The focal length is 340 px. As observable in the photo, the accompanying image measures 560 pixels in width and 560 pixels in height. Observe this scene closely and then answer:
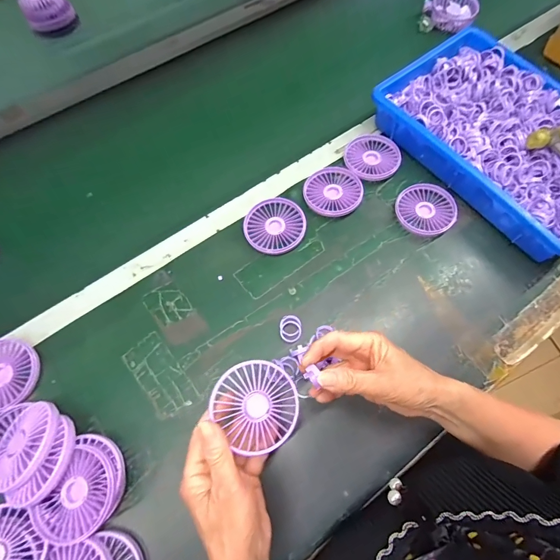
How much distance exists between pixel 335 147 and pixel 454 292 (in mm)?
303

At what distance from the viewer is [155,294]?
18.62 inches

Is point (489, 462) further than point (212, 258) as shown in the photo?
No

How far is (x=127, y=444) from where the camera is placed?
1.330 ft

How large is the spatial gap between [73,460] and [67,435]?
0.028 metres

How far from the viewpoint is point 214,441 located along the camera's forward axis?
0.983 feet

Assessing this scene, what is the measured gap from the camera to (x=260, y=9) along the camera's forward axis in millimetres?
732

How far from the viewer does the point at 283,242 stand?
0.483 meters

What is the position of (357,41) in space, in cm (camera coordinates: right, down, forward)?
(21.3, -64.2, 92.1)

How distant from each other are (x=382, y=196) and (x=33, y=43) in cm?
78.4

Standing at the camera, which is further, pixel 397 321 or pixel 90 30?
pixel 90 30

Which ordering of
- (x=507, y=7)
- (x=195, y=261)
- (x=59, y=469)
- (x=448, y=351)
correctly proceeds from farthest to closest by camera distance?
(x=507, y=7) > (x=195, y=261) > (x=448, y=351) > (x=59, y=469)

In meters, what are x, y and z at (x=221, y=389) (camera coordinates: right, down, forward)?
(-0.055, 0.106, 0.327)

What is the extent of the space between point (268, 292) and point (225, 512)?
26.0cm

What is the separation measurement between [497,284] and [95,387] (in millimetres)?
550

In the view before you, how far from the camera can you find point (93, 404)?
42.9cm

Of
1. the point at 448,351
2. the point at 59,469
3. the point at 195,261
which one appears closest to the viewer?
the point at 59,469

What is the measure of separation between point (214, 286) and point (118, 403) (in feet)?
0.599

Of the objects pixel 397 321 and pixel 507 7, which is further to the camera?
pixel 507 7

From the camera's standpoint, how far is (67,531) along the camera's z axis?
35.3cm

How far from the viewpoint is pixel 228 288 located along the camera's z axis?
0.474m

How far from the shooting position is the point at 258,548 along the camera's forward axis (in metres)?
0.280

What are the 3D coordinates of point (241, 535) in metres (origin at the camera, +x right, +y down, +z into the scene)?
(-0.031, 0.209, 0.271)
